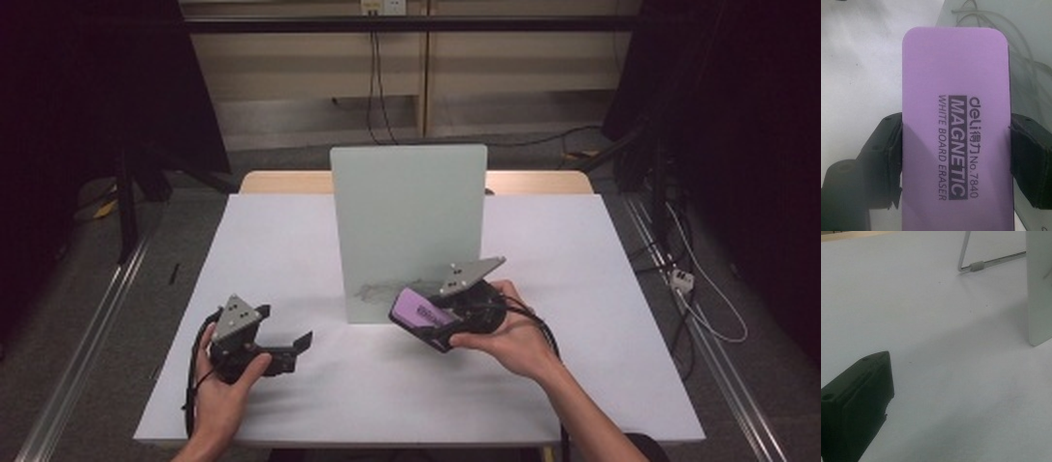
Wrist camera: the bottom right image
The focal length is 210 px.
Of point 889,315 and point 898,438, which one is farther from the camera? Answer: Point 889,315.
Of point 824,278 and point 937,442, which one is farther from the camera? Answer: Point 824,278.
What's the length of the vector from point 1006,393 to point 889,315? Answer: 14 cm.
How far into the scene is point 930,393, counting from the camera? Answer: 15 cm.
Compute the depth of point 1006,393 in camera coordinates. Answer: 15 cm.
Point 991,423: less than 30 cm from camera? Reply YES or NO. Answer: YES.
